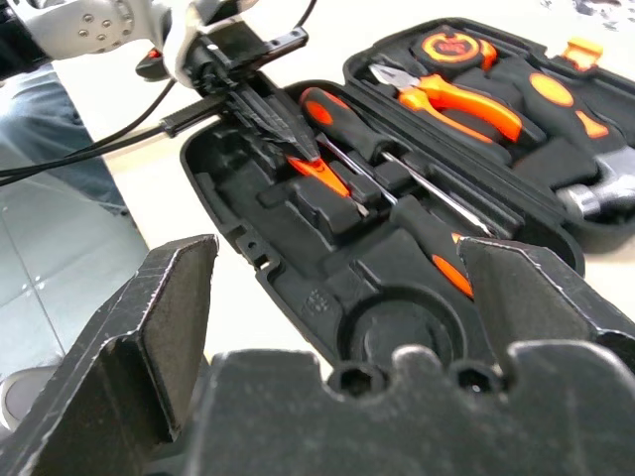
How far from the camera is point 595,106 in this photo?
10.50 inches

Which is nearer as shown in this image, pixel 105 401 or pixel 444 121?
pixel 105 401

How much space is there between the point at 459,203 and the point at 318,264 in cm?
9.3

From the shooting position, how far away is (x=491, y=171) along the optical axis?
9.44 inches

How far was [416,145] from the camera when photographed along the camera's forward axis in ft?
0.866

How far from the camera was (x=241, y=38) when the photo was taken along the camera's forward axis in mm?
256

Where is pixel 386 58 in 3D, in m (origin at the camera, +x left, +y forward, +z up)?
(-0.060, 0.332, 0.150)

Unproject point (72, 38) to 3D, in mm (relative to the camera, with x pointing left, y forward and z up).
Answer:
(159, 259, 131)

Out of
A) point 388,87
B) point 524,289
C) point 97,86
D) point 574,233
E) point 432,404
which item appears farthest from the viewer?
point 97,86

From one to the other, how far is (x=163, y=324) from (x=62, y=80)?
0.478 metres

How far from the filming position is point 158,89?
389 mm

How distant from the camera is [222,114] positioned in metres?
0.288

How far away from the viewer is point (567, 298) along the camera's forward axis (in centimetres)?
6.3

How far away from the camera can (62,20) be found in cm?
24.7

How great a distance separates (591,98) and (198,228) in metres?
0.283

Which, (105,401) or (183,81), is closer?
(105,401)

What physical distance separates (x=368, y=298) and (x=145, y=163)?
217 mm

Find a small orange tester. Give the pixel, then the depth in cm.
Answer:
(319, 174), 25.9 cm
